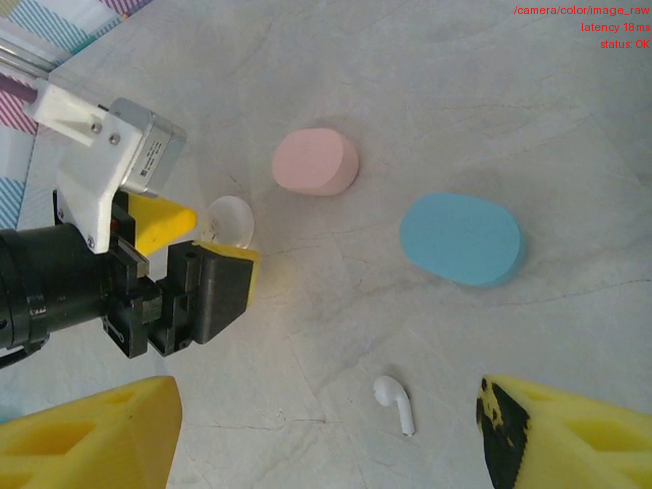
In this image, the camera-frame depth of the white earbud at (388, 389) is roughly 9 inches.
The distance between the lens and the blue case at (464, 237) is 7 inches.
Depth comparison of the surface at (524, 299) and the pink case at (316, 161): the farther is the pink case at (316, 161).
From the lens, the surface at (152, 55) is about 18 inches away.
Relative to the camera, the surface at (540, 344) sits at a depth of 7 inches.
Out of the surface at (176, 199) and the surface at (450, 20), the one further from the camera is the surface at (176, 199).
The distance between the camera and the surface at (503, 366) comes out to 8 inches.
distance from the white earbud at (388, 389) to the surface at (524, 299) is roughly 3 inches
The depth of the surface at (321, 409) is 10 inches.
